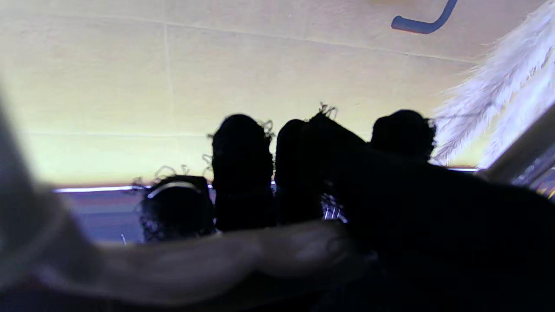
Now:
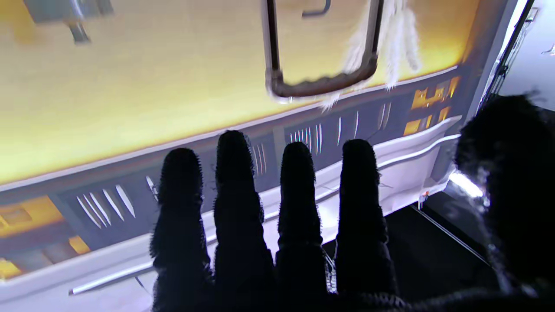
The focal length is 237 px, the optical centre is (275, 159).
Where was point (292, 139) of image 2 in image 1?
hidden
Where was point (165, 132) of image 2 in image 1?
[85, 176]
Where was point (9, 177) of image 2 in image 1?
out of view
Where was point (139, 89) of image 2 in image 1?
[38, 89]
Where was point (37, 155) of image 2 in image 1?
out of view
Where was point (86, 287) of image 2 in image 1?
out of view
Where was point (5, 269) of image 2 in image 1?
out of view
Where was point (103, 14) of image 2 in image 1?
out of view
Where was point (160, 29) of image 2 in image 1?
out of view
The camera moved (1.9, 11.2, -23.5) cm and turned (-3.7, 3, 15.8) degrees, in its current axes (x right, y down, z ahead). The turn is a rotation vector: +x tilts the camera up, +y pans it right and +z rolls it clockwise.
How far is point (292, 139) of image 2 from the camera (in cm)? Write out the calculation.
Same point in image 1: hidden, so can't triangulate
Depth: about 61.8 cm
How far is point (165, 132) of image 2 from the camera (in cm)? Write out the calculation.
Same point in image 1: (85, 176)
Lens distortion: small
Without the rotation = (85, 176) rotated by (3.7, -3, -15.8) degrees = (76, 216)
Shift in x = 76 - 165 = -89 px
Pixels from centre = 76 - 275 = -199 px
Depth = (focal length * move right - pixels from centre * move ahead) / shift = (237 * 1.9 - (-199) * (-23.5)) / (-89) = (450.3 - 4676.5) / (-89) = -4226.2 / (-89) = 47.5 cm
